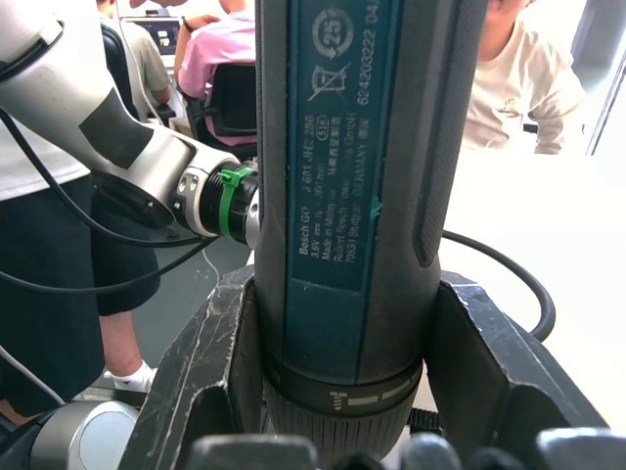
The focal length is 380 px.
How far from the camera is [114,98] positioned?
0.26 metres

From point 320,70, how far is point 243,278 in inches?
1.86

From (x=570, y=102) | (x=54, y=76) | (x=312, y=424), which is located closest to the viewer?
(x=312, y=424)

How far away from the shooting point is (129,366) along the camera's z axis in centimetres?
92.8

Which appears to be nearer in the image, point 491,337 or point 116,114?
point 491,337

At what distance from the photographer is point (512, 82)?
0.90 m

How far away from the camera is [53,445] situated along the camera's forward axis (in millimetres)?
300

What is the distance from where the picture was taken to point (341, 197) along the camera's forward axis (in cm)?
6.0

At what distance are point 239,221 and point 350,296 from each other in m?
0.21

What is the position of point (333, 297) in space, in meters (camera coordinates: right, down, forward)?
(0.003, 0.012, 0.067)

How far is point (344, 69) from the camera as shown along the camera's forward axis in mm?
56

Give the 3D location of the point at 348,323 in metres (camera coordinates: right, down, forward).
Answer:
(0.006, 0.017, 0.069)

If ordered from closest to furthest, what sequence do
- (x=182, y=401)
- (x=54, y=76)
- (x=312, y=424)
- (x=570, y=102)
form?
(x=182, y=401), (x=312, y=424), (x=54, y=76), (x=570, y=102)

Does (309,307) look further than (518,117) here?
No

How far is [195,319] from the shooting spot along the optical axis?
0.234 ft

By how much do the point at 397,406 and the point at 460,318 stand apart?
2.7 cm

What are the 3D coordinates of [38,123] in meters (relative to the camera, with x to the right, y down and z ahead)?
(-0.176, -0.069, 0.241)

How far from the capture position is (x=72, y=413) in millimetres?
318

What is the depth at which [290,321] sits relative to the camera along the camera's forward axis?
2.86 inches

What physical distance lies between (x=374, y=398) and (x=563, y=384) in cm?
3.4

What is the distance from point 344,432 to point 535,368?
0.137 feet

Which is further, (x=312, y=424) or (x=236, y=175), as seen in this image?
(x=236, y=175)
